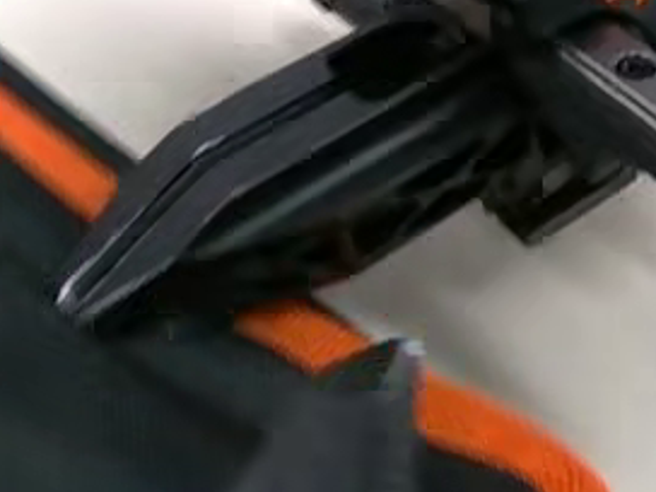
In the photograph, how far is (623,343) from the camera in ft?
0.581

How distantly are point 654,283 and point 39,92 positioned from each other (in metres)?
0.124

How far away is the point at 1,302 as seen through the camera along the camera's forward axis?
14.8 cm

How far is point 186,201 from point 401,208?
0.116ft

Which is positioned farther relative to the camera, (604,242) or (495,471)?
(604,242)

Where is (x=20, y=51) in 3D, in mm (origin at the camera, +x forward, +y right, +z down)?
(174, -53, -34)

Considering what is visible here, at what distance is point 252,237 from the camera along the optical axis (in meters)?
0.147

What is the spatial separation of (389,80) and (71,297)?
6.0 cm

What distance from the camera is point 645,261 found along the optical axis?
19.3 centimetres

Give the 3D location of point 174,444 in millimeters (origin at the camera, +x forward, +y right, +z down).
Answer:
(140, -22, 29)

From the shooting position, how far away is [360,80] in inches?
6.19

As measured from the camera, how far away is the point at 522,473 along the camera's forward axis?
14.9 cm

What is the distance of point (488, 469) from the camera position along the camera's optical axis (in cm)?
14.9

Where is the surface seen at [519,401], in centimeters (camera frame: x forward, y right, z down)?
(16.5, 3.4, 2.8)

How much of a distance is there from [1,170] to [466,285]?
0.084 metres

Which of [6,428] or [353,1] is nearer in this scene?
[6,428]

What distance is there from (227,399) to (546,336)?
0.064m

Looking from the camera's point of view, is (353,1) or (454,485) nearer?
(454,485)

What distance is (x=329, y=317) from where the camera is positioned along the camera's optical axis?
16.2 cm

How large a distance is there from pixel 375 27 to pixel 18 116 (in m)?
0.063

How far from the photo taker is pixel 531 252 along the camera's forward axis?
188 millimetres
